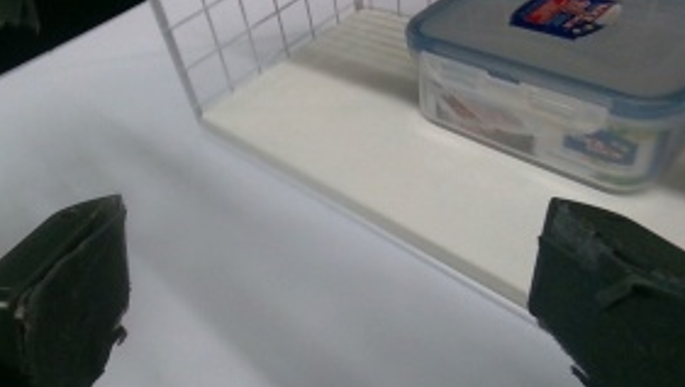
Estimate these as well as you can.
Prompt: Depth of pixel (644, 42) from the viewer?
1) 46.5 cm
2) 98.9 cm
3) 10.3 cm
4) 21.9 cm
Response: 4) 21.9 cm

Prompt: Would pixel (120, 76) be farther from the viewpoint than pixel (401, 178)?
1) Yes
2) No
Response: 1) Yes

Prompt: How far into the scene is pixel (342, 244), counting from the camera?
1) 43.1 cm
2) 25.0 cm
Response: 2) 25.0 cm

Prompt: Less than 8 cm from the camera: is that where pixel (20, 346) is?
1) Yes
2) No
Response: 1) Yes

